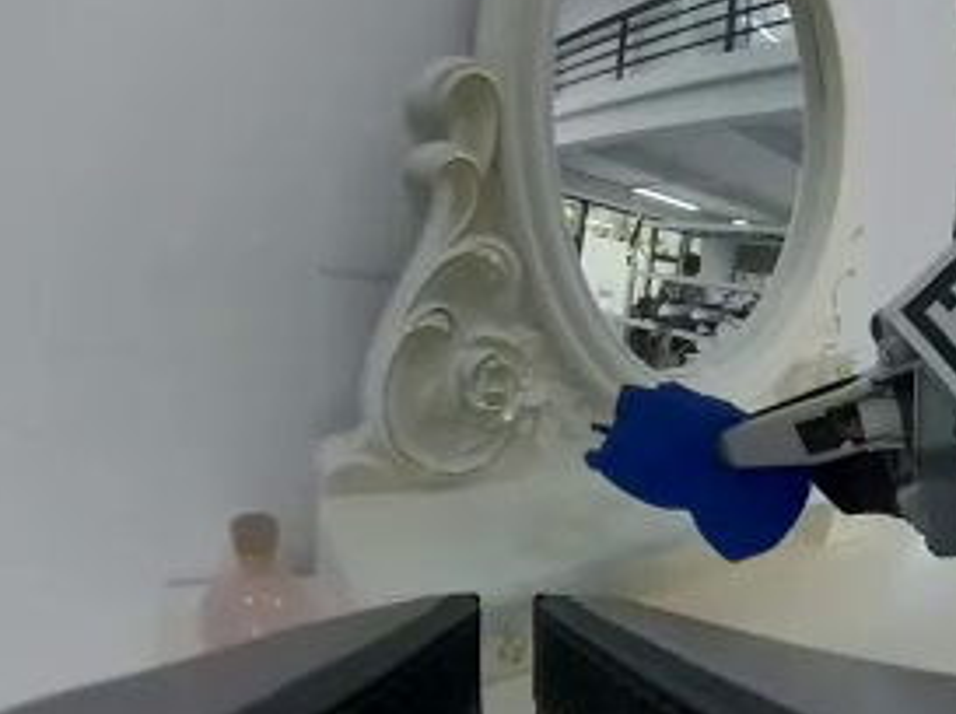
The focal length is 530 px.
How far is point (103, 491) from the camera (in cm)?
33.1
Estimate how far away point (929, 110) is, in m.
0.82
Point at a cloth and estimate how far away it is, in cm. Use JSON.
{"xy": [681, 467], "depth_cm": 31.6}
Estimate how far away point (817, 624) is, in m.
0.42
